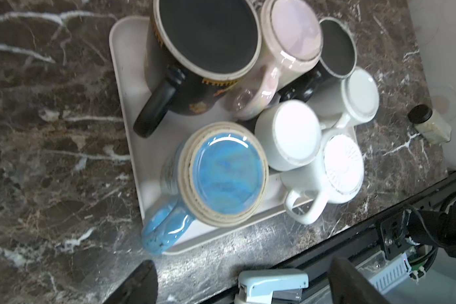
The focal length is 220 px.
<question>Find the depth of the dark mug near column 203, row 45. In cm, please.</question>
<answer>About 19.3 cm from the camera.</answer>
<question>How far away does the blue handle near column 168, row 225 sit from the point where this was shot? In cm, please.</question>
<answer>Maybe 17.6 cm.</answer>
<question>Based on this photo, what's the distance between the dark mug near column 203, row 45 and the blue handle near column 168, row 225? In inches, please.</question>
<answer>My estimate is 5.7 in.</answer>
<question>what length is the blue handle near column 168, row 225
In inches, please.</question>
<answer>Around 1.9 in, longest side.</answer>
